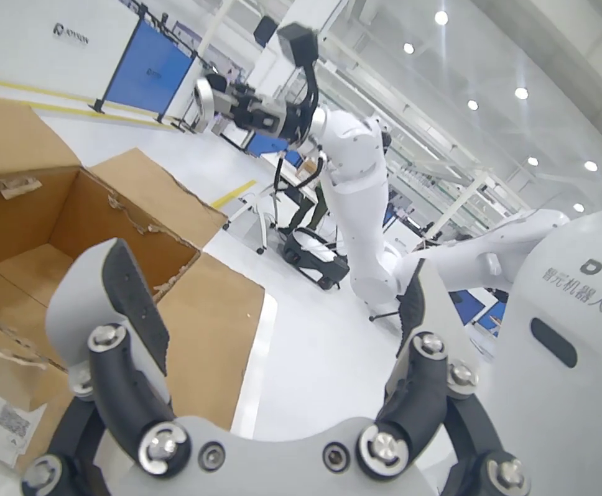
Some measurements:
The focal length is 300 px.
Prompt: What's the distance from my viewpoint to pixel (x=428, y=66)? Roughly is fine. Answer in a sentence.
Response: The estimated depth of pixel (x=428, y=66) from the camera is 719cm.

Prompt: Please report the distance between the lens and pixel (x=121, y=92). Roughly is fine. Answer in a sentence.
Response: From the look of it, pixel (x=121, y=92) is 313cm from the camera.

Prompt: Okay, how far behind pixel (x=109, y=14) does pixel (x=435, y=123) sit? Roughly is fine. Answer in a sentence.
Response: Measured from the camera, pixel (x=435, y=123) sits behind pixel (x=109, y=14) by 521cm.

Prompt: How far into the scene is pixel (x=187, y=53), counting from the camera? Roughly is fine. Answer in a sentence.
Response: Measured from the camera, pixel (x=187, y=53) is 377cm away.

